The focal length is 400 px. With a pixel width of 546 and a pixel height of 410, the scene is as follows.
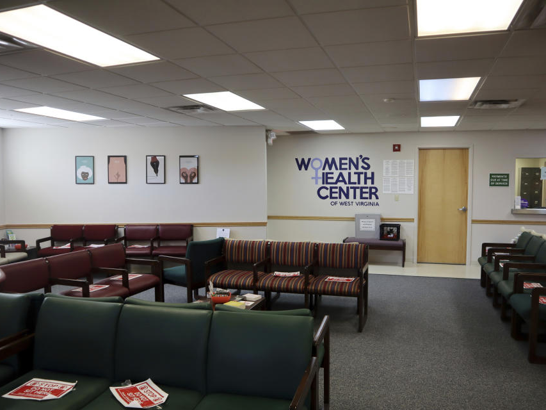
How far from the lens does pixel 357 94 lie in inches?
179

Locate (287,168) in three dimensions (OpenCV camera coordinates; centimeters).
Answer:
(31, -80, 879)

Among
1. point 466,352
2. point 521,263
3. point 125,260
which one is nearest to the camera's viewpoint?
point 466,352

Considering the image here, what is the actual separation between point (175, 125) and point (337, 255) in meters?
4.11

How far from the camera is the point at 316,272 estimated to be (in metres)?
5.15

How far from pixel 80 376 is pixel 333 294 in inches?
110

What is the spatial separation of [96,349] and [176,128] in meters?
5.56

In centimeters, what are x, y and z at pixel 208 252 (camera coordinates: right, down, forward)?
(-88, 65, 542)

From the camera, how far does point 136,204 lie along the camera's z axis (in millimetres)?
7631

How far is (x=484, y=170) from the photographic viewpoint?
25.4ft

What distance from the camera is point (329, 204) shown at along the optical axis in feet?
28.1

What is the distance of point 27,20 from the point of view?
266 cm

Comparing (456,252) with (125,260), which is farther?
(456,252)

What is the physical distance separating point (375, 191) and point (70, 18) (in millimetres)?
6719

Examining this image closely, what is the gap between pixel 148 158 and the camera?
7573 millimetres

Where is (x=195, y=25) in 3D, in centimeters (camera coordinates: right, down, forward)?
(-51, -119, 264)

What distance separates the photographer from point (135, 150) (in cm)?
759

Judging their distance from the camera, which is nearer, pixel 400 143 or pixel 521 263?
pixel 521 263

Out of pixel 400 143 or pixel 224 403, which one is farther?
pixel 400 143

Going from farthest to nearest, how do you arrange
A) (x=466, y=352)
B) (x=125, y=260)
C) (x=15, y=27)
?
(x=125, y=260) > (x=466, y=352) > (x=15, y=27)

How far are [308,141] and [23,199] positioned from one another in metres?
5.79

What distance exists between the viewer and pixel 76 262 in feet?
16.0

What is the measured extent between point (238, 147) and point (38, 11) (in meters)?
4.95
